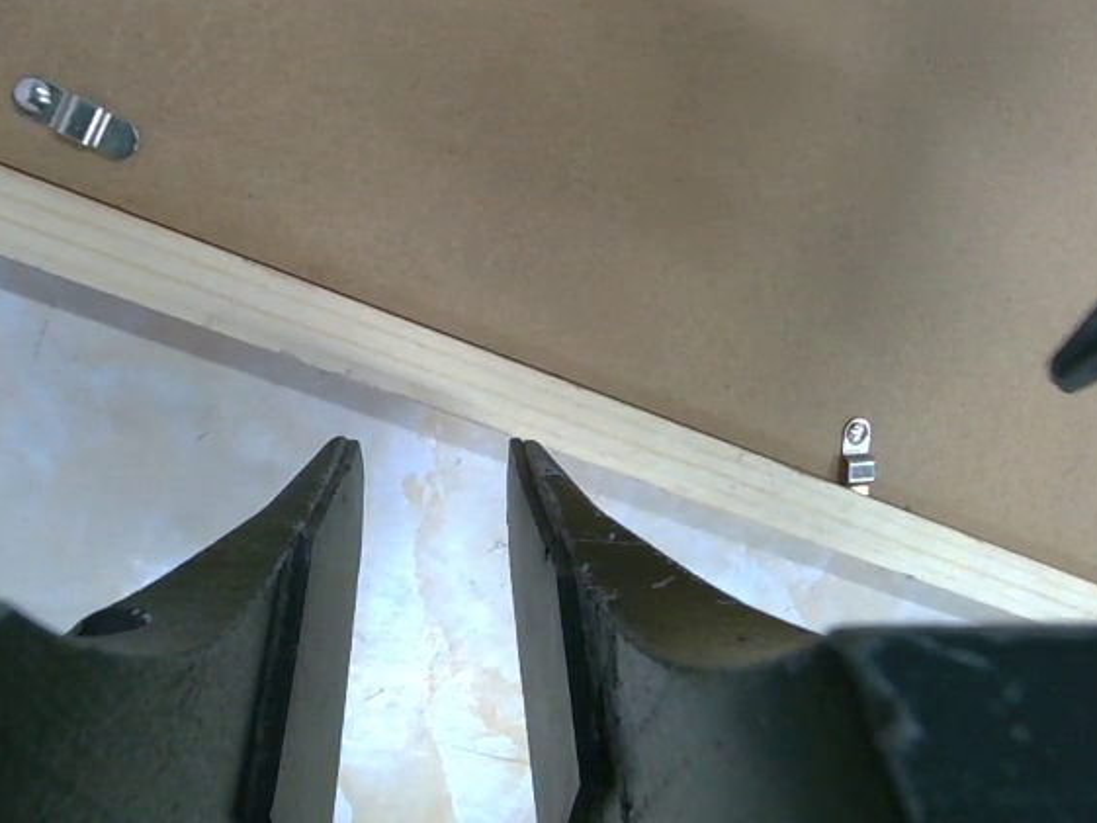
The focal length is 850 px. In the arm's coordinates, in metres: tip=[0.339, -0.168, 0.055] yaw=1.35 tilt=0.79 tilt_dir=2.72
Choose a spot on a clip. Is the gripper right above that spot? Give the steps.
Clip: at (77, 116)
Where the gripper would land: (399, 422)
Error right in the picture ~ -0.063 m
Error up in the picture ~ 0.063 m
Picture right, in the arm's axes = (cos(yaw), sin(yaw)) = (cos(1.35), sin(1.35)) = (0.219, 0.976)
Picture up, in the arm's axes = (-sin(yaw), cos(yaw)) = (-0.976, 0.219)
Move = error right * picture right + error up * picture up = -0.063 * (0.219, 0.976) + 0.063 * (-0.976, 0.219) = (-0.075, -0.048) m
New position = tip + move = (0.339, -0.168) + (-0.075, -0.048) = (0.264, -0.216) m
Length of the move = sqrt((-0.075)**2 + (-0.048)**2) = 0.089 m
Lined up (within 0.02 m)? 0.089 >= 0.02, so no
